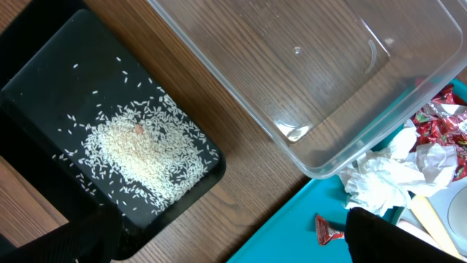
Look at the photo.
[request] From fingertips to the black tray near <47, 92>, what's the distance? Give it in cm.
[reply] around 31.2 centimetres
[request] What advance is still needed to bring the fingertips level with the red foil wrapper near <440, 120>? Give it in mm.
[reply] around 166 millimetres
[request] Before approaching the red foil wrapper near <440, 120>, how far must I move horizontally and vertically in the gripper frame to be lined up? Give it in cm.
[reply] right: 22.6 centimetres and down: 2.9 centimetres
